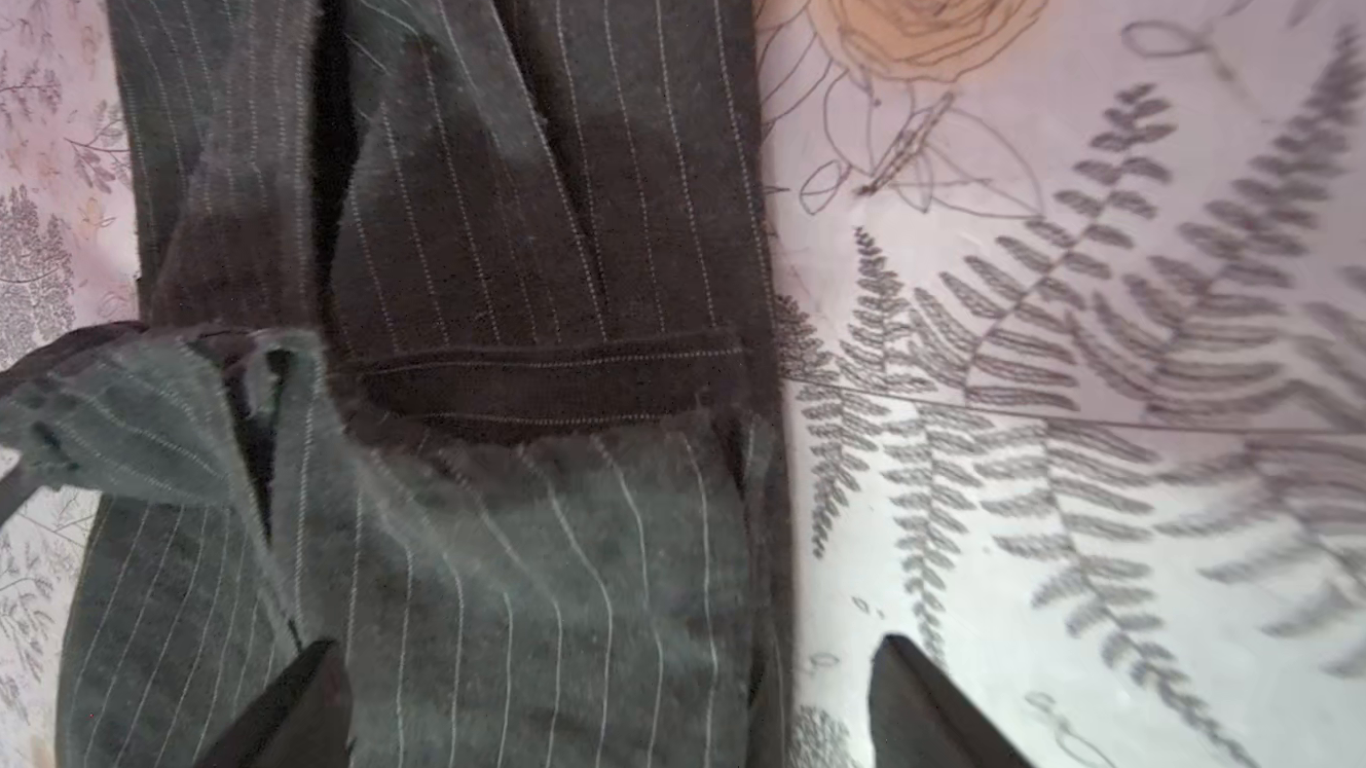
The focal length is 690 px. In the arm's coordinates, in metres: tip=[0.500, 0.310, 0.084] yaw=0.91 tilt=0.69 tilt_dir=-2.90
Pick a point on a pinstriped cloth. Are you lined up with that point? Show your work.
Pinstriped cloth: pixel (548, 151)
Where the gripper would land, going straight down: (715, 569)
Gap right in the picture ~ -0.039 m
Gap up in the picture ~ 0.075 m
Picture right, in the arm's axes = (cos(yaw), sin(yaw)) = (cos(0.91), sin(0.91)) = (0.614, 0.790)
Picture up, in the arm's axes = (-sin(yaw), cos(yaw)) = (-0.790, 0.614)
Move = gap right * picture right + gap up * picture up = -0.039 * (0.614, 0.790) + 0.075 * (-0.790, 0.614) = (-0.083, 0.015) m
Target = tip + move = (0.500, 0.310) + (-0.083, 0.015) = (0.417, 0.325) m
Distance to move = sqrt((-0.083)**2 + 0.015**2) = 0.084 m
Lined up (within 0.02 m)? 0.084 >= 0.02, so no
